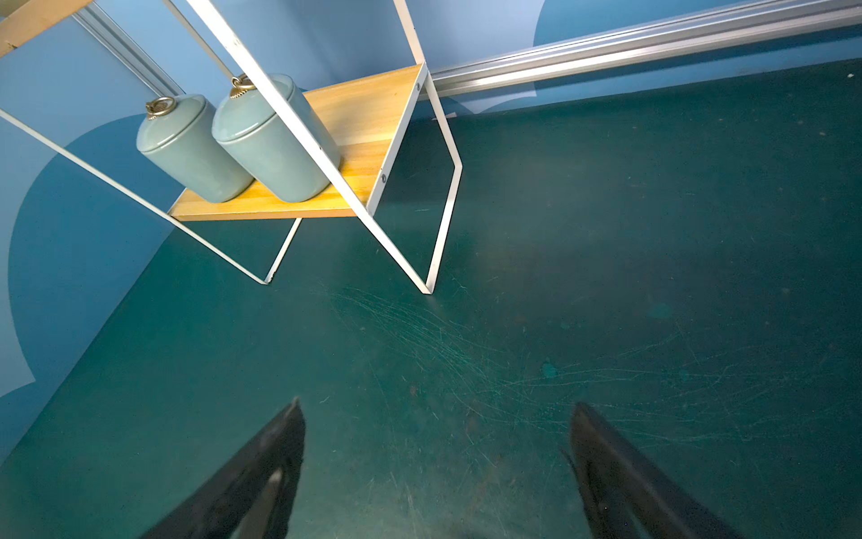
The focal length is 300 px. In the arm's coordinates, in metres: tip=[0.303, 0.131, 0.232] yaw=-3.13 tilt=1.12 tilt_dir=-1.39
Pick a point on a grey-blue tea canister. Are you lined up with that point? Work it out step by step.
Grey-blue tea canister: pixel (175, 133)
Going straight down, the gripper lands at: (511, 471)
Gap right in the image: about -0.243 m
Gap up in the image: about 0.232 m
Image right, in the arm's axes = (cos(yaw), sin(yaw)) = (cos(-3.13), sin(-3.13)) = (-1.000, -0.012)
Image up, in the arm's axes = (-sin(yaw), cos(yaw)) = (0.012, -1.000)
Move = gap right * image right + gap up * image up = -0.243 * (-1.000, -0.012) + 0.232 * (0.012, -1.000) = (0.246, -0.229) m
Goal = tip + move = (0.303, 0.131) + (0.246, -0.229) = (0.549, -0.098) m
Distance to move = sqrt(0.246^2 + (-0.229)^2) = 0.336 m
Lined up (within 0.02 m)? 0.336 >= 0.02, so no
